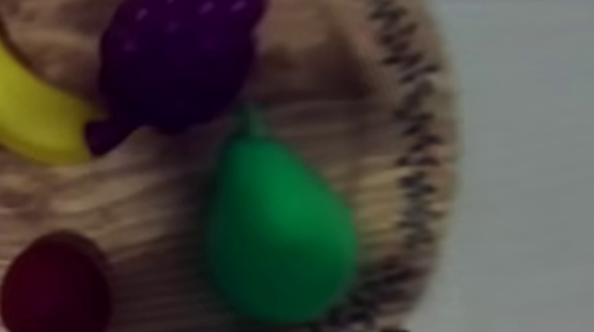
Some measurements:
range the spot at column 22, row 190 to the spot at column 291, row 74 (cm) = 13
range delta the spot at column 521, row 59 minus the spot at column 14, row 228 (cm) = 7
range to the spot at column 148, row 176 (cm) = 29
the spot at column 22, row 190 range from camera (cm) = 27
